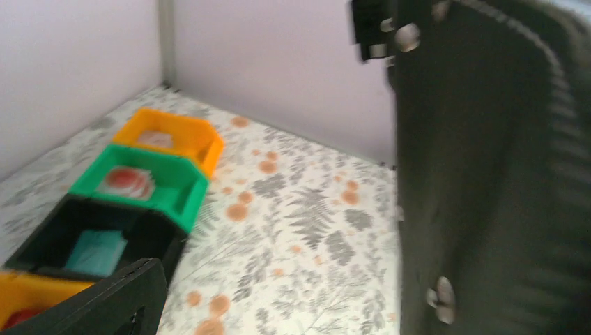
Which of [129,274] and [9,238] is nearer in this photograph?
[129,274]

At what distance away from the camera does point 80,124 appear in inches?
24.96

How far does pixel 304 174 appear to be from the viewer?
2.275 ft

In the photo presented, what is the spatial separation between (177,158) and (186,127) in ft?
0.408

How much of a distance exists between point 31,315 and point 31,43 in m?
0.410

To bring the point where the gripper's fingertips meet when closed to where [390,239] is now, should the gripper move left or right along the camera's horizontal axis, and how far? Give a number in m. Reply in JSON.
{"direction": "right", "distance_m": 0.188}

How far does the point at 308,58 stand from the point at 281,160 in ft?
0.853

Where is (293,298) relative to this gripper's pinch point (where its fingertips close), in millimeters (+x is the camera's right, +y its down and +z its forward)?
(-8, 174, 381)

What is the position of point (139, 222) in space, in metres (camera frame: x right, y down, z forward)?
(-0.240, 0.085, 0.458)

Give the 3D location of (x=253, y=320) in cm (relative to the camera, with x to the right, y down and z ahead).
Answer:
(-6.4, 22.5, 44.0)

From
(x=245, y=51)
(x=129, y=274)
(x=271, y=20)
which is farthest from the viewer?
(x=245, y=51)

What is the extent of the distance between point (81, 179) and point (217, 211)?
0.723ft

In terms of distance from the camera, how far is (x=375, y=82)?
2.392 ft

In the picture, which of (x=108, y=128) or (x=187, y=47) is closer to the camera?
(x=108, y=128)

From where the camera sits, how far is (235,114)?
803 millimetres

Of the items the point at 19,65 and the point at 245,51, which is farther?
the point at 245,51

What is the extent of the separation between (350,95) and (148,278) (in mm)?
733

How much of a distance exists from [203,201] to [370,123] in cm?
47.2

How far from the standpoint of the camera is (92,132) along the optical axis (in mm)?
640

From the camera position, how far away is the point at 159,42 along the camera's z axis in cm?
78.5

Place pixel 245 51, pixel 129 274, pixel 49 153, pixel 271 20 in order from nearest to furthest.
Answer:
1. pixel 129 274
2. pixel 49 153
3. pixel 271 20
4. pixel 245 51

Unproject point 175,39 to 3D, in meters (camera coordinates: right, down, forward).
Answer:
(-0.323, -0.337, 0.796)

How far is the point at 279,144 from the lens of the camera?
752mm

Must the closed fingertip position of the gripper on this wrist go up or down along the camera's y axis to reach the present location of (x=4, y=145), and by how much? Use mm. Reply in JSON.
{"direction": "up", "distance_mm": 70}

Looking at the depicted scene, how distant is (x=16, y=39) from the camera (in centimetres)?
45.9

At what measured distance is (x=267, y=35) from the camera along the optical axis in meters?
0.729

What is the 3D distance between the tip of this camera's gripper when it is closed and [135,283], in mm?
48
